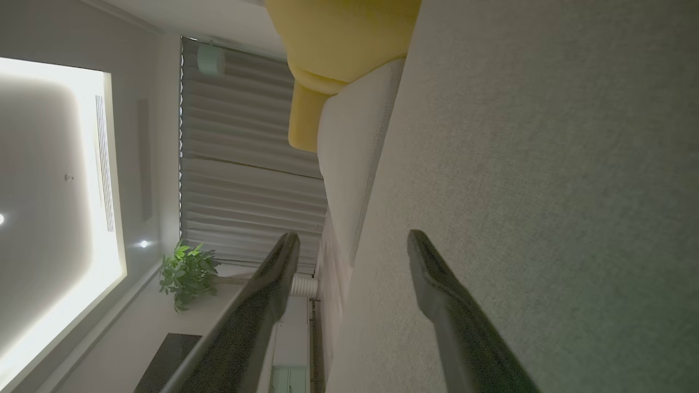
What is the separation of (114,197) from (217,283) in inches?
62.51

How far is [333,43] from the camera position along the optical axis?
715 millimetres

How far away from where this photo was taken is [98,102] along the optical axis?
7.379 feet

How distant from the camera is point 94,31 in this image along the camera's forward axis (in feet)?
7.219

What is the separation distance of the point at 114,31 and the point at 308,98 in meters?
1.922

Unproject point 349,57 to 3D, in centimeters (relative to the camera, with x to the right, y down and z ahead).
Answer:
(-0.3, -49.8, 82.8)

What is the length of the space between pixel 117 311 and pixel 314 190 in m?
2.759

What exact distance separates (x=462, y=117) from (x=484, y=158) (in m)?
0.048

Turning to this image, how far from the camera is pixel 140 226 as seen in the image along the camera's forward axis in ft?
10.999

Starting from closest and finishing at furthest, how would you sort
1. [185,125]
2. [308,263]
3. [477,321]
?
1. [477,321]
2. [185,125]
3. [308,263]

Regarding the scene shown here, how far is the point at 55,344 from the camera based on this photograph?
2.076 m

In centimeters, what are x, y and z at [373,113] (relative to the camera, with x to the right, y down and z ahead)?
(5.7, -25.3, 64.8)

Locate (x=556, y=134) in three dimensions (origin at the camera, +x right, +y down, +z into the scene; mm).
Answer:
(106, -43, 135)

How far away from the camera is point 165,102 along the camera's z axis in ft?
10.871

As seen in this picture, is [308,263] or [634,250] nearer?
[634,250]

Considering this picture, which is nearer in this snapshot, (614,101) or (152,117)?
(614,101)

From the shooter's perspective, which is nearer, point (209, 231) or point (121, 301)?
point (121, 301)

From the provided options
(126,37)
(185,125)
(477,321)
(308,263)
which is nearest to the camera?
(477,321)

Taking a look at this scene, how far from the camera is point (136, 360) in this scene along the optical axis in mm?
2501

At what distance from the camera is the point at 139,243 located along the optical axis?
339.9cm

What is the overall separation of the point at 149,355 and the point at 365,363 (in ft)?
10.605

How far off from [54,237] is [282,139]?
2539 mm

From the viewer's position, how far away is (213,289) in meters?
3.630
